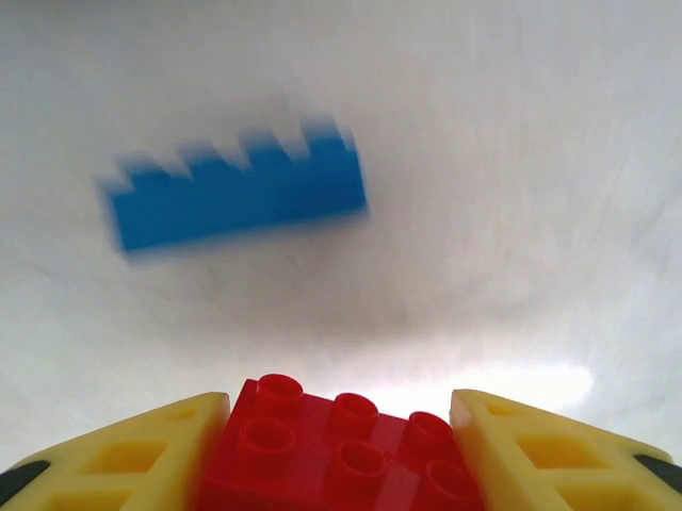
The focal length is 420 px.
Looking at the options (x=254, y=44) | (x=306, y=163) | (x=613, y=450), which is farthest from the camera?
(x=254, y=44)

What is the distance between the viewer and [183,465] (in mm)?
64

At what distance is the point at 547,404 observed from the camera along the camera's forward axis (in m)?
0.140

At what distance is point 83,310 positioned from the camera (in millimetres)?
136

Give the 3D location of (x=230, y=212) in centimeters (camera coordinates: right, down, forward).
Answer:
(-2.5, -1.1, 10.1)

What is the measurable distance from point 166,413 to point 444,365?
3.58 inches

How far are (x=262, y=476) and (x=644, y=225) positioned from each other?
0.137 meters

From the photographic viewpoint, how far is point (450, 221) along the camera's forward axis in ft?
0.435

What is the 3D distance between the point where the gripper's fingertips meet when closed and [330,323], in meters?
0.046

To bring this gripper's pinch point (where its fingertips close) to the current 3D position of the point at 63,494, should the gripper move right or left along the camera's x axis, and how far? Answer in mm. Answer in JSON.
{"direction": "left", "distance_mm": 38}

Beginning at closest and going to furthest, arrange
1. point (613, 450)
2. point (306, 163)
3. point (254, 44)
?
point (613, 450) < point (306, 163) < point (254, 44)

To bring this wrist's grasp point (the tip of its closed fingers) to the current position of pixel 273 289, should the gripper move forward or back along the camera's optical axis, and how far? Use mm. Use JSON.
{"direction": "forward", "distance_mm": 42}

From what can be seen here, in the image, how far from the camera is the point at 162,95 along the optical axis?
0.419 feet

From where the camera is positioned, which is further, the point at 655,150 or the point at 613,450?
the point at 655,150

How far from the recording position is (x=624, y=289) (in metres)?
0.135

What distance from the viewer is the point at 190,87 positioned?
127 millimetres

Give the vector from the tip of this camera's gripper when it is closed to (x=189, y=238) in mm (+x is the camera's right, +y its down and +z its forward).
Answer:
(-36, -40, 9)

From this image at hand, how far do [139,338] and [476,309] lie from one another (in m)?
0.111

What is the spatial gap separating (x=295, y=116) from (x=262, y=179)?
38mm

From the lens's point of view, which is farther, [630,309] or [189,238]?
[630,309]

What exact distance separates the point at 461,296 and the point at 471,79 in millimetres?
68

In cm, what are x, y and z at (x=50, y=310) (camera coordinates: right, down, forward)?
(-9.3, 1.8, 13.6)

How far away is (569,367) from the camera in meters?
0.138

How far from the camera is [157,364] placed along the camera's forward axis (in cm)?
13.8

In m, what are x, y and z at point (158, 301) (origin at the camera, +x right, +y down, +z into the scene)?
(-0.057, 0.015, 0.135)

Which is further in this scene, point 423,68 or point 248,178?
point 423,68

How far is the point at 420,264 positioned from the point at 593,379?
0.071 m
